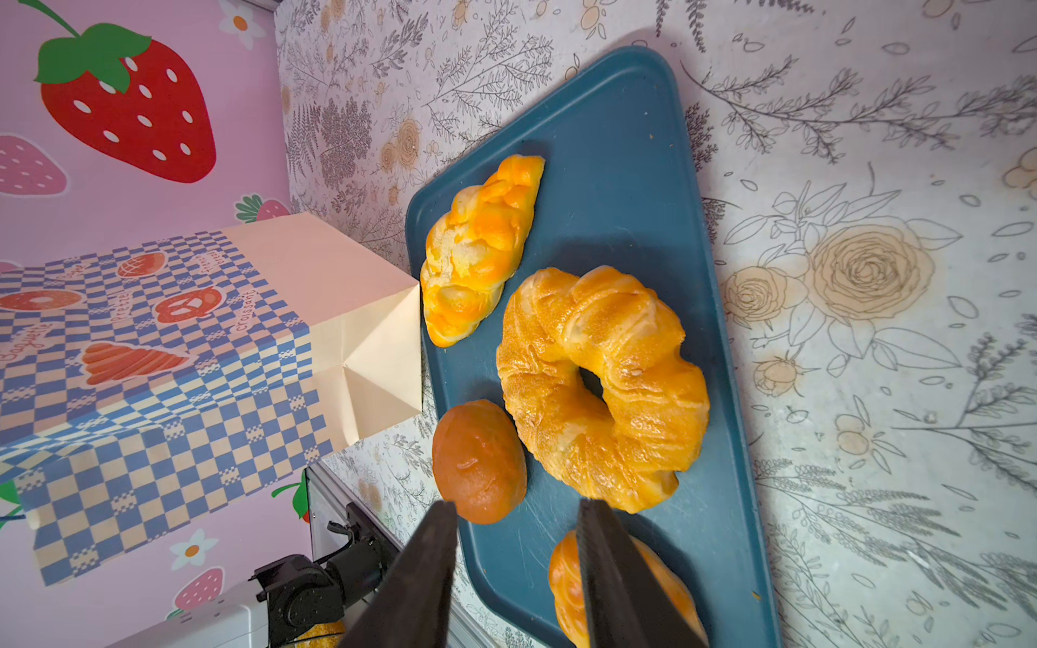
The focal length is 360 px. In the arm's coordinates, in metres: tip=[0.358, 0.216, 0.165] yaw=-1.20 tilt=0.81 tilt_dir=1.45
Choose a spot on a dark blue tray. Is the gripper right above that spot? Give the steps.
Dark blue tray: pixel (617, 203)
Where the gripper would land: (670, 411)
Offset right in the image ≈ -0.051 m
Offset up in the image ≈ 0.103 m
Image right, in the arm's axes = (cos(yaw), sin(yaw)) = (cos(-1.20), sin(-1.20)) = (0.362, -0.932)
Image up, in the arm's axes = (-sin(yaw), cos(yaw)) = (0.932, 0.362)
Move = offset right × image right + offset up × image up = -0.051 × (0.362, -0.932) + 0.103 × (0.932, 0.362) = (0.078, 0.085) m
New position = tip + move = (0.358, 0.216) + (0.078, 0.085) = (0.436, 0.301) m
Distance to move = √(0.078² + 0.085²) = 0.115 m
Lined up (within 0.02 m)? 0.115 ≥ 0.02, so no
